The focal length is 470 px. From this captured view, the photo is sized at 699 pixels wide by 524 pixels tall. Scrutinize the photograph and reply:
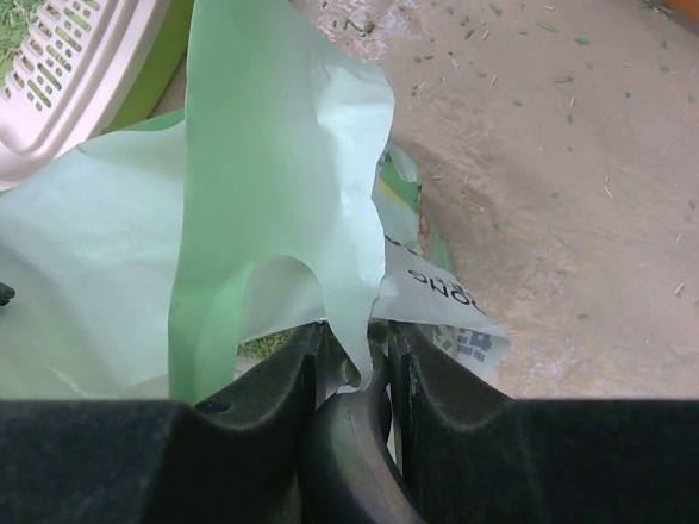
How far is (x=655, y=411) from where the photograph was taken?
33 mm

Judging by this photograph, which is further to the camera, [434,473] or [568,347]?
[568,347]

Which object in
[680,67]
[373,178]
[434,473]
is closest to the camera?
[434,473]

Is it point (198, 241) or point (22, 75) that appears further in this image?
point (22, 75)

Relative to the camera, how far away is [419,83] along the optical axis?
32.4 centimetres

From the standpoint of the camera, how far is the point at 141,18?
0.905 ft

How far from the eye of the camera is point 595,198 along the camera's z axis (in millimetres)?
307

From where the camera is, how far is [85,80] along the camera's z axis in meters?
0.285

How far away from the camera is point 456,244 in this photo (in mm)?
333

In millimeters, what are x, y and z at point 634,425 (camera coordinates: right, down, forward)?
(21, 12, 33)

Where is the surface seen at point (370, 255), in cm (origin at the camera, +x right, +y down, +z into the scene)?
(0.7, -0.2, 14.3)

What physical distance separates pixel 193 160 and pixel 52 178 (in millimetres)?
80

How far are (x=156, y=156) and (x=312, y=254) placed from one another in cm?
8.0

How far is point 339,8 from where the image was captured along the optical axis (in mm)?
331

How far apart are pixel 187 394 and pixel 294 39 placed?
0.376 feet

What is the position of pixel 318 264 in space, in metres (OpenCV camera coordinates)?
(-0.009, 0.001, 0.139)

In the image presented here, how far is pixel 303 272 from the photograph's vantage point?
137 millimetres

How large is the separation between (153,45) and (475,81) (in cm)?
21.3

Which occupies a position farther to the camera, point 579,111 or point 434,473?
point 579,111

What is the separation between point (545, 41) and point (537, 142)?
0.065 meters

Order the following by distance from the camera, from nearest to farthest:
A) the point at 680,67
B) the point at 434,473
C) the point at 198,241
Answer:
1. the point at 434,473
2. the point at 198,241
3. the point at 680,67

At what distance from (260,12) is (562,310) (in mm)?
275

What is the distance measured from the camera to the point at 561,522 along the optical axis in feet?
0.103
